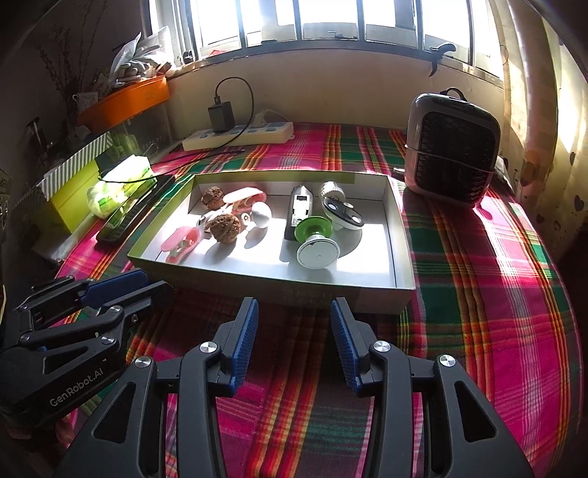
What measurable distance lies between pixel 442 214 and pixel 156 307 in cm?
29.7

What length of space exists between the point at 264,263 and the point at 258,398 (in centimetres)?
11.5

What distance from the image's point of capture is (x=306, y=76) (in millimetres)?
414

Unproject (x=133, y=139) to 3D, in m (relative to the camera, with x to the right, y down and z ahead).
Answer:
(-0.393, -0.267, 0.412)

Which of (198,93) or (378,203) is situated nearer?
(378,203)

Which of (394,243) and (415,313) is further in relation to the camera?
(394,243)

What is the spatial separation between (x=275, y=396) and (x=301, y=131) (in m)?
0.487

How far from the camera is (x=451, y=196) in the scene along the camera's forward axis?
0.223 meters

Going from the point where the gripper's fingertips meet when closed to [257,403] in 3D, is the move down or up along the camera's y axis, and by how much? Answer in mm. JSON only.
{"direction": "down", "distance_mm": 66}

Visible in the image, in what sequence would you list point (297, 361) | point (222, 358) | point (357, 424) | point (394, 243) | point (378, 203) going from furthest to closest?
point (378, 203), point (394, 243), point (297, 361), point (357, 424), point (222, 358)

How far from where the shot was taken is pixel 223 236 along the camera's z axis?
8.23 inches

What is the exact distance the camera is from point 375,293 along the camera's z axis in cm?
13.6

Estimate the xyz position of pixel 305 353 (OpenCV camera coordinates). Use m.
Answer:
(0.009, 0.073, 0.143)

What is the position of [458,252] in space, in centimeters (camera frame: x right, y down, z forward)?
(17.1, 0.6, 18.7)

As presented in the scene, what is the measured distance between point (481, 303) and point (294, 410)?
0.179 meters

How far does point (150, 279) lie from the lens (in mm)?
192

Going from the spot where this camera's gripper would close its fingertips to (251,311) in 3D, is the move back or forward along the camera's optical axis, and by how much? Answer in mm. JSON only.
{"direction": "back", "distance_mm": 24}

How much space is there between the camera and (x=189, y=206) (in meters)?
0.267

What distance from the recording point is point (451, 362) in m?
0.061

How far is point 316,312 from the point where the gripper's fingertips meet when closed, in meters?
0.041

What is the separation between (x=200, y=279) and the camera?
0.165 meters

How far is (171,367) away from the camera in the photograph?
0.068 metres

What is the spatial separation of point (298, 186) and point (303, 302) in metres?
0.133

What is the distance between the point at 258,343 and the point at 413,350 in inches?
4.42

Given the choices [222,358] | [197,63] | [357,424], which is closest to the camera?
[222,358]

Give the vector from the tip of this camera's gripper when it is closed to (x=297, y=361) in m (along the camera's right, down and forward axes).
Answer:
(0.002, 0.041, 0.010)

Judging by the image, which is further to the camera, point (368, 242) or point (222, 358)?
point (368, 242)
